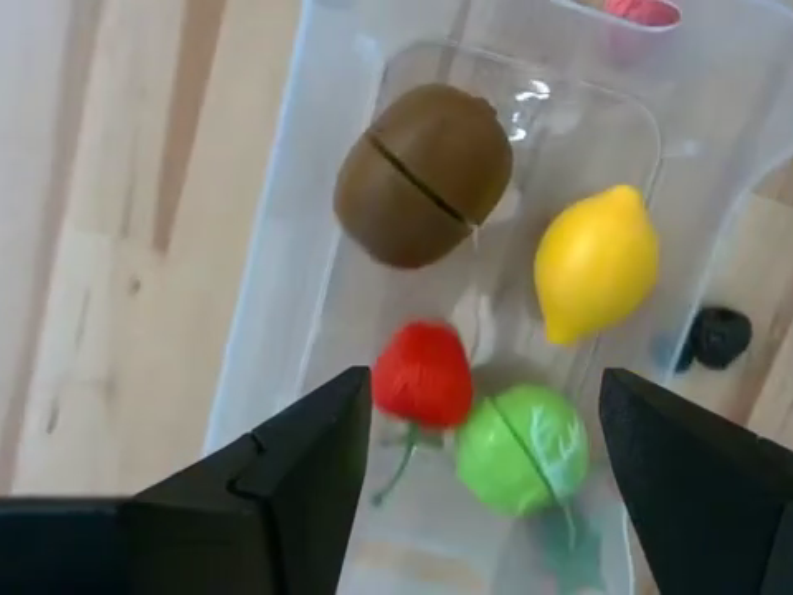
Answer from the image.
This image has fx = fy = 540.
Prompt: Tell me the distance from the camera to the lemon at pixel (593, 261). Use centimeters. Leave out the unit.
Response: 18.3

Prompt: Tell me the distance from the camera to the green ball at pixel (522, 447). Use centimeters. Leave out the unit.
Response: 19.3

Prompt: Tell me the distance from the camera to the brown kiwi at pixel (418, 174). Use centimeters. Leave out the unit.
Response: 16.9

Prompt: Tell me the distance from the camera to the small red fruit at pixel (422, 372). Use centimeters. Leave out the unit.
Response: 19.5

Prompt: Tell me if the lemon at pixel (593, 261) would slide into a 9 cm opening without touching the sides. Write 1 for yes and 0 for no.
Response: 1

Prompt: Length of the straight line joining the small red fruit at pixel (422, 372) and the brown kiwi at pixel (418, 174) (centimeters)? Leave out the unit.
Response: 7.1

